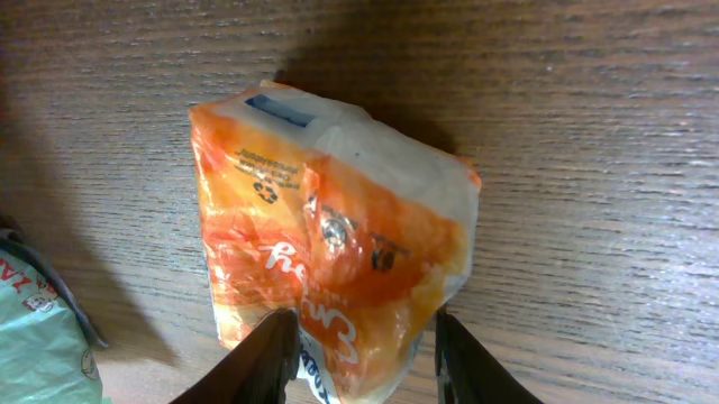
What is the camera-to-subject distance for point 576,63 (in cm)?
6.2

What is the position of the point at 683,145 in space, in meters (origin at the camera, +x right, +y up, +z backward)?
(0.057, 0.010, -0.063)

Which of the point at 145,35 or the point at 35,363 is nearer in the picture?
the point at 145,35

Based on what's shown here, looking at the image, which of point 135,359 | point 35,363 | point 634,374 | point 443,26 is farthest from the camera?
point 135,359

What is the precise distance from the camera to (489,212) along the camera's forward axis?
0.081m

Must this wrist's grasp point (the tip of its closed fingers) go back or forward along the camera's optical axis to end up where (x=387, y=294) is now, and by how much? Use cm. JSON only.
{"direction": "back", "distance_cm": 3.2}

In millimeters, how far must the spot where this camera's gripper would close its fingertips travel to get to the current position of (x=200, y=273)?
60

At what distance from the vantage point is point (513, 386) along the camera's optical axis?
0.198 feet

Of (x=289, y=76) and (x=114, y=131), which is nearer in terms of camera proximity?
(x=289, y=76)

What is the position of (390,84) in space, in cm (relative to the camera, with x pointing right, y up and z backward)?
(0.7, 2.3, -7.3)

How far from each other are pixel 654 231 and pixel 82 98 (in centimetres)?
14.3

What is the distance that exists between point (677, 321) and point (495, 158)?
2.19 inches

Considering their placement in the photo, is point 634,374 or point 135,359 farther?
point 135,359

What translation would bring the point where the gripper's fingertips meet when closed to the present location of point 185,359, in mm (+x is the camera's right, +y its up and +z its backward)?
(-74, -34, -62)

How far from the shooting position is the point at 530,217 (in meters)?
0.078

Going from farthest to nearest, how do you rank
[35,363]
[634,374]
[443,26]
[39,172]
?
[35,363], [39,172], [634,374], [443,26]

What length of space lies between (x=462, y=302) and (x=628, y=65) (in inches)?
2.50

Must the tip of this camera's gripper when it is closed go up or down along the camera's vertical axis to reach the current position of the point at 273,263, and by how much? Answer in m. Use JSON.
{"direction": "up", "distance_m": 0.022}

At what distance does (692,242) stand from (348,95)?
0.074 metres

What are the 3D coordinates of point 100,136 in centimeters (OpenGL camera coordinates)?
(-7.5, 1.9, -10.6)

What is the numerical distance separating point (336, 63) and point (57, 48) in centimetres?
7.7

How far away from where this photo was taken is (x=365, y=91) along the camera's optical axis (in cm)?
7.5

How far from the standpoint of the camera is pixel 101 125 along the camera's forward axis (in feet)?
0.339

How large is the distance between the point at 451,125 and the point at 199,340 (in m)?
0.131

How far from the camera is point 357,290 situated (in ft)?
0.207

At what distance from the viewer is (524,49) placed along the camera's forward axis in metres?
0.063

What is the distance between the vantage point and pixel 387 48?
70 millimetres
